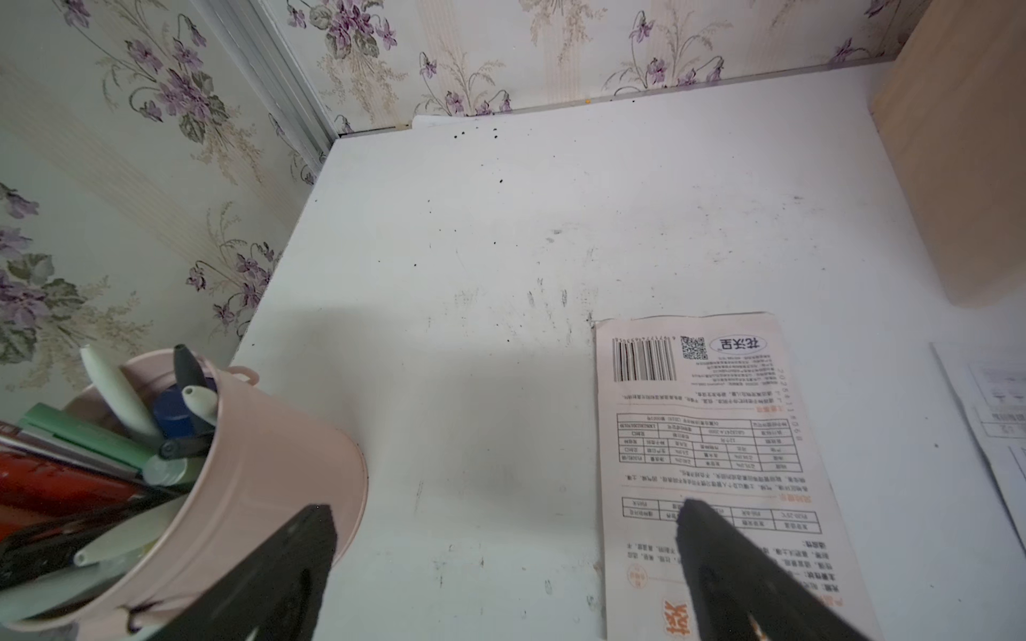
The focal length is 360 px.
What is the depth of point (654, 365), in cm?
23.1
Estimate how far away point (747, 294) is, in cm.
24.6
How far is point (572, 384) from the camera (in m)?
0.238
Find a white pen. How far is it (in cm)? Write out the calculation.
Pixel: (201, 399)
Edges: (182, 389), (217, 410)
Span in the image = sqrt((217 - 182)^2 + (410 - 389)^2) = 41 px
Physical span ≈ 1.5 cm
Depth = focal length * physical span / span in the image = 360 * 1.5 / 41 = 13.2 cm
